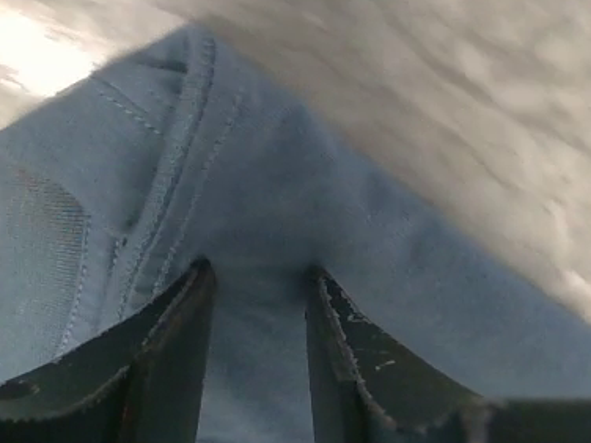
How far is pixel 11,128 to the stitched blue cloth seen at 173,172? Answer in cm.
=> Around 3.8 cm, point to point.
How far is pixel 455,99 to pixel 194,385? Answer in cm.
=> Around 8.3 cm, point to point.
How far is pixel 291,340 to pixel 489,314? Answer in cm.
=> Around 5.2 cm, point to point.
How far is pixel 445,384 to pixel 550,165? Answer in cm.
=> Around 8.3 cm, point to point.
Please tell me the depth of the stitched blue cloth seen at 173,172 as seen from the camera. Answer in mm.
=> The camera is 140 mm from the stitched blue cloth seen at 173,172.
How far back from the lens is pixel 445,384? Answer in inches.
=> Depth: 3.2 in.
